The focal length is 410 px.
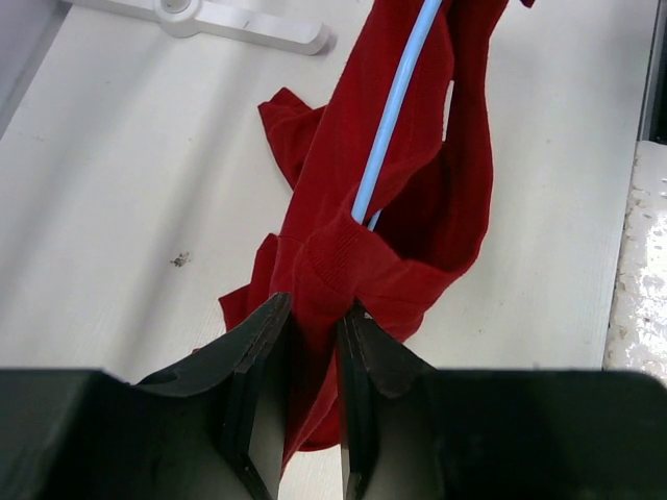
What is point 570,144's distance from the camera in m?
0.449

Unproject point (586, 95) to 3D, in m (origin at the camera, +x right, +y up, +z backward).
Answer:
(0.295, 0.185, -0.462)

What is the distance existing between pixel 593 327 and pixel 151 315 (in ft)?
1.476

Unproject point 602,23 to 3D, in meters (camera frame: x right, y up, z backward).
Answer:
(0.328, 0.279, -0.482)

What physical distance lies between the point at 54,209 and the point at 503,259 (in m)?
0.493

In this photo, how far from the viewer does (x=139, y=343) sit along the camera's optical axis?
0.416 m

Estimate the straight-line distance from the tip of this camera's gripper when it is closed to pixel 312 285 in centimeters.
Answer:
2.8

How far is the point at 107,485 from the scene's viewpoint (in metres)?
0.037

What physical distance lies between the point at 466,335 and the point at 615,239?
0.191 meters

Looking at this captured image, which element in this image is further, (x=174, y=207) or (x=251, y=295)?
(x=174, y=207)

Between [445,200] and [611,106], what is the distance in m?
0.398

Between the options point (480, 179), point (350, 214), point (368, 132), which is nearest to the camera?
point (350, 214)

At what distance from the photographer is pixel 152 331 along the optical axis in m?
0.418

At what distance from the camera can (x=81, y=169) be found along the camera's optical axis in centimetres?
46.1

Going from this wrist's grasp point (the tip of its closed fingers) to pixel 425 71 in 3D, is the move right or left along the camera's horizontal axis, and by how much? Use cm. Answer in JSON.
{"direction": "right", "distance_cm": 3.9}

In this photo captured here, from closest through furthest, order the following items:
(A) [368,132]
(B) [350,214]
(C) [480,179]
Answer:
(B) [350,214], (A) [368,132], (C) [480,179]

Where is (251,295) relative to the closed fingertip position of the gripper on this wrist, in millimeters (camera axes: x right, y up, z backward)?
(-73, -22, -264)

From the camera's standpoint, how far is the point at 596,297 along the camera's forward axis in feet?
1.347

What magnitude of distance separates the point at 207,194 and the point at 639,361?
0.474 metres

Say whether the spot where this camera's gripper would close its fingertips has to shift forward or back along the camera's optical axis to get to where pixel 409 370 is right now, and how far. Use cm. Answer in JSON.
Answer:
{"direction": "back", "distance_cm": 7.0}

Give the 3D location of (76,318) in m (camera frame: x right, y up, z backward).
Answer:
(-0.265, -0.065, -0.423)

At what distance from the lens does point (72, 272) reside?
0.434m

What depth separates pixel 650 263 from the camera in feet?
1.363

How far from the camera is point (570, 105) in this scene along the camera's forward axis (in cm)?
46.0

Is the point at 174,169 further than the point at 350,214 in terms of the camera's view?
Yes

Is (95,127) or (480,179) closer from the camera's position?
(480,179)
